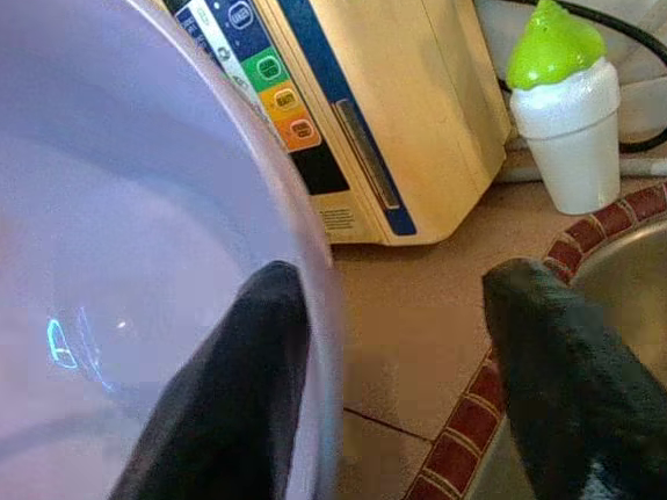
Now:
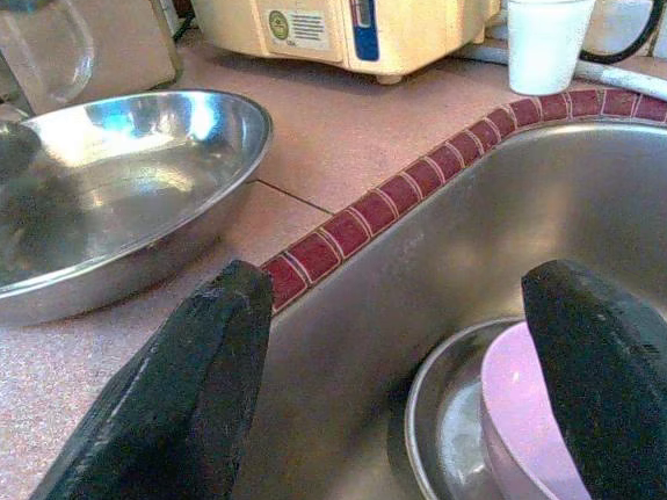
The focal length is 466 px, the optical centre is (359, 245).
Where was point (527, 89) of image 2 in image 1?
[577, 211]
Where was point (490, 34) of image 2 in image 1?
[510, 147]
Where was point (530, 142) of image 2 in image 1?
[603, 261]
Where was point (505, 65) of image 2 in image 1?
[540, 182]
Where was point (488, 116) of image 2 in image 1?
[550, 254]
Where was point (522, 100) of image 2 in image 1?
[577, 222]
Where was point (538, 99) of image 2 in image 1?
[593, 215]
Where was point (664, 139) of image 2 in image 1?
out of view
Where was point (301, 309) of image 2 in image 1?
out of view
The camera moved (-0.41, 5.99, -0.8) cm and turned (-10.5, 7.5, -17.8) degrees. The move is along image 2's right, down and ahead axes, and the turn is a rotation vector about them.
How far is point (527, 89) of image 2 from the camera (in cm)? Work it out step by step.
Match in image 1: (577, 211)
Lens distortion: small
Corrected for the turn = (577, 211) rotated by (10.5, -7.5, 17.8) degrees = (523, 186)
Shift in y = 186 - 89 = 97 px
Pixels from centre = 186 - 245 = -59 px
Depth = (focal length * move down - pixels from centre * move ahead) / shift = (466 * 5.99 - (-59) * (-0.8)) / 97 = (2791.34 - 47.2) / 97 = 2744.14 / 97 = 28.3 cm
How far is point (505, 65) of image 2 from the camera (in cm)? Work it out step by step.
Match in image 1: (540, 182)
Lens distortion: small
Corrected for the turn = (540, 182) rotated by (10.5, -7.5, 17.8) degrees = (501, 147)
Shift in y = 147 - 65 = 82 px
Pixels from centre = 147 - 245 = -98 px
Depth = (focal length * move down - pixels from centre * move ahead) / shift = (466 * 5.99 - (-98) * (-0.8)) / 82 = (2791.34 - 78.4) / 82 = 2712.94 / 82 = 33.1 cm
